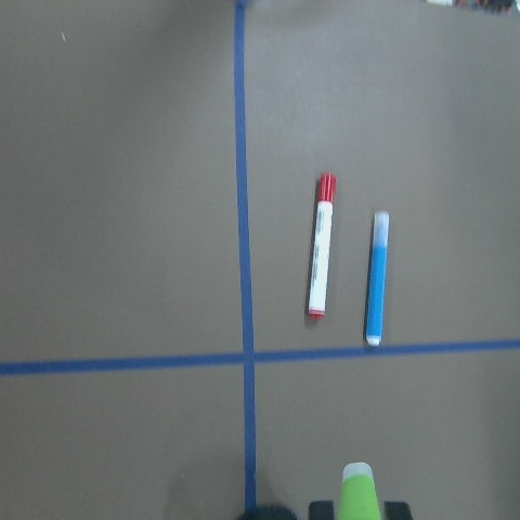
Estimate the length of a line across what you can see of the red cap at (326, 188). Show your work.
Actual size ≈ 3.0 cm
Endpoints: (326, 200), (328, 172)
Size in the image = √((328 − 326)² + (200 − 172)²) = 28 px
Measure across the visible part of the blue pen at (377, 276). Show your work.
Actual size ≈ 14.0 cm
Endpoints: (373, 346), (381, 212)
Size in the image = √((381 − 373)² + (346 − 212)²) = 134 px
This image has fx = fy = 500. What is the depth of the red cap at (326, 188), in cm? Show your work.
Depth = focal length × actual size ÷ size in the image = 500 × 3.0 ÷ 28 = 53.6 cm
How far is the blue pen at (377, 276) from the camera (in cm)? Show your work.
Depth = focal length × actual size ÷ size in the image = 500 × 14.0 ÷ 134 = 52.2 cm
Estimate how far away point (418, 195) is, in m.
0.56
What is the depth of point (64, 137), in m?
0.45
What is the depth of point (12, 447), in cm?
39.6
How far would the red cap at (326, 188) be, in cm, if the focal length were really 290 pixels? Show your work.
Depth = focal length × actual size ÷ size in the image = 290 × 3.0 ÷ 28 = 31.1 cm
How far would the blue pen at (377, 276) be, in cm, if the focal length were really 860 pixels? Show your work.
Depth = focal length × actual size ÷ size in the image = 860 × 14.0 ÷ 134 = 89.9 cm
